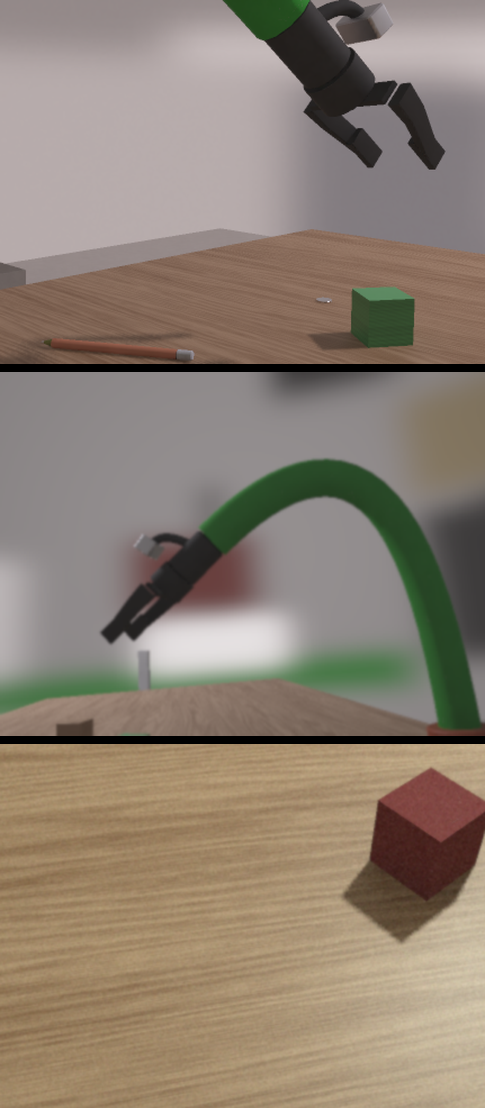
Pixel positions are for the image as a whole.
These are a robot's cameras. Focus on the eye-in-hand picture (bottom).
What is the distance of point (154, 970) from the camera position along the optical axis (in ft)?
1.23

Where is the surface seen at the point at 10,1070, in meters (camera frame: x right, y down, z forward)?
(-0.103, 0.065, 0.339)

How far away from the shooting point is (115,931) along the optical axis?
1.286ft

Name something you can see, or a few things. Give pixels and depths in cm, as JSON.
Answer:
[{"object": "cube", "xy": [428, 831], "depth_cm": 37.3}]

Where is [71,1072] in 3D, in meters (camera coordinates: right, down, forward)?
(-0.076, 0.066, 0.337)

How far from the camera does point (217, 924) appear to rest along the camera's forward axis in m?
0.39

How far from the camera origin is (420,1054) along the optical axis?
33.7 centimetres

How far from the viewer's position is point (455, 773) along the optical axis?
476 mm

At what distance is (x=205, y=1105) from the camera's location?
1.063 ft

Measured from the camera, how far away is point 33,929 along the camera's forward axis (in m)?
0.39

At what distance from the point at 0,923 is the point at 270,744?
0.700 ft

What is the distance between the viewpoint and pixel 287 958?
37.7 centimetres
